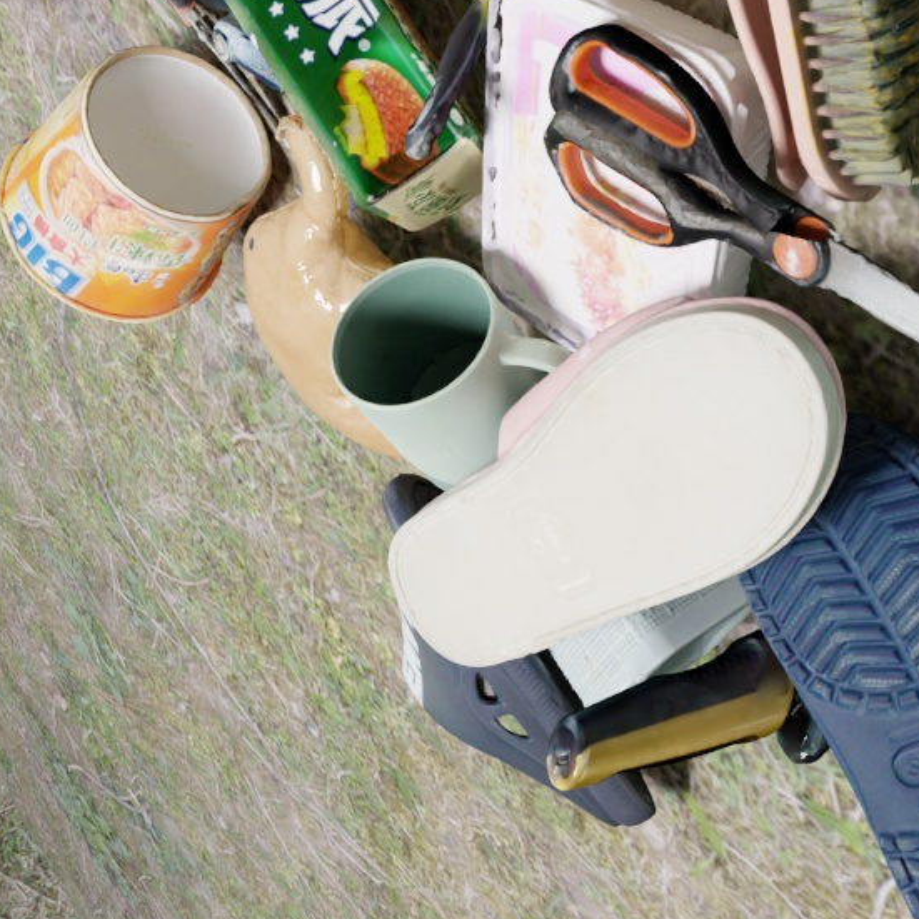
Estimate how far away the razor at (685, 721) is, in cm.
71.0
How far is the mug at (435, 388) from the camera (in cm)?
73.2
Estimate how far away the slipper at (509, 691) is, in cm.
84.5
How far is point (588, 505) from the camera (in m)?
0.639
